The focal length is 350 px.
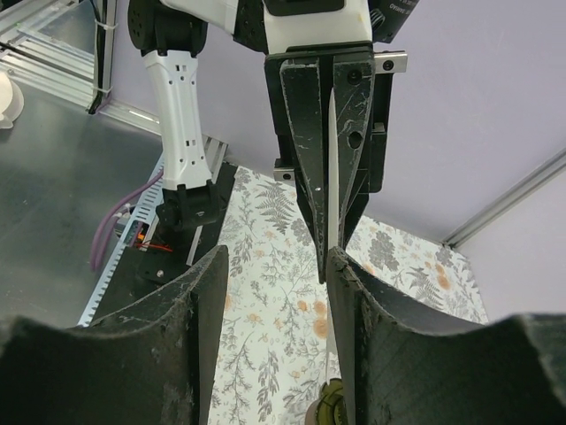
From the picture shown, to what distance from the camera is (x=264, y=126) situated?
815 millimetres

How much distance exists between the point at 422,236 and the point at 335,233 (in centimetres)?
87.2

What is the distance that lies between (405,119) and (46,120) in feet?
2.460

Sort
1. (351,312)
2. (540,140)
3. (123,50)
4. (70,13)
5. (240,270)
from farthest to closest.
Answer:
(70,13), (540,140), (123,50), (240,270), (351,312)

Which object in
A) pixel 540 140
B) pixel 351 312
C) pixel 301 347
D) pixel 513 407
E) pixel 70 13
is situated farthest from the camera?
pixel 70 13

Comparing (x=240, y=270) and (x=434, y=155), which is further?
(x=434, y=155)

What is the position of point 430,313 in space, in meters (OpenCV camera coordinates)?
(0.034, 0.023, 0.078)

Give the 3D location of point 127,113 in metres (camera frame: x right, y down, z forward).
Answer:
(-0.348, -0.226, 0.779)

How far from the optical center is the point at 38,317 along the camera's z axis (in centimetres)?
46.9

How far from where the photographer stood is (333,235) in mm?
191

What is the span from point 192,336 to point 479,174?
0.949 meters

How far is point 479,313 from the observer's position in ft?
2.839

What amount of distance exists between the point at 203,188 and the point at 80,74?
1.693ft

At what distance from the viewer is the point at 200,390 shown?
0.317 ft

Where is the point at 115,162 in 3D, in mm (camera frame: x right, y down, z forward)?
(-330, -102, 685)

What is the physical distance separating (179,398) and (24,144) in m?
0.723

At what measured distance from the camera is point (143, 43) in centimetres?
45.6

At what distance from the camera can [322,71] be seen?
0.190 meters

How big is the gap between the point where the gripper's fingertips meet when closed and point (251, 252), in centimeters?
54.8

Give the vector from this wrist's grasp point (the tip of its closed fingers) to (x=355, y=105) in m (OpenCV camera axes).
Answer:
(0.042, -0.076, 0.037)

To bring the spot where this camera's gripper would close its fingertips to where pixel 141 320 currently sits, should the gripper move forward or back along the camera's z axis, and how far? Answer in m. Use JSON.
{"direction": "back", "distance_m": 0.075}

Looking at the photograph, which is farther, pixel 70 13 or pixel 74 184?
pixel 70 13

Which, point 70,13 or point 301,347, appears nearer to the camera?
point 301,347

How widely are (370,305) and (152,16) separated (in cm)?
48.1

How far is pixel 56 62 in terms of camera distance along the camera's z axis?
0.787 metres

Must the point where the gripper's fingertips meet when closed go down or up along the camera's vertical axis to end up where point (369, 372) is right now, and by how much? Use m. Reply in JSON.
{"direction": "down", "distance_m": 0.020}

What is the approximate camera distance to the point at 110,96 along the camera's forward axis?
0.775m
